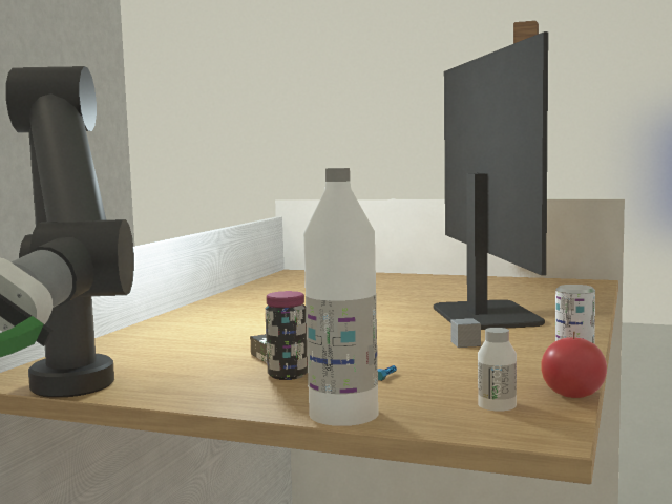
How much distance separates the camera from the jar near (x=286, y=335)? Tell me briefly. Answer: Approximately 114 cm.
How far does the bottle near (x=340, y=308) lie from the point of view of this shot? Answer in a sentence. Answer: The bottle near (x=340, y=308) sits about 94 cm away.
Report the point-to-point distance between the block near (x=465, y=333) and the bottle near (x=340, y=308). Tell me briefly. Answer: About 43 cm, straight-line.
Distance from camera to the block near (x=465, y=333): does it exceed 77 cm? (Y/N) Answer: Y
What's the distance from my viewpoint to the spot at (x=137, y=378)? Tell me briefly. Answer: Maybe 119 cm.
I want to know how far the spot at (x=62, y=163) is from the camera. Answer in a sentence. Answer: Its depth is about 98 cm.
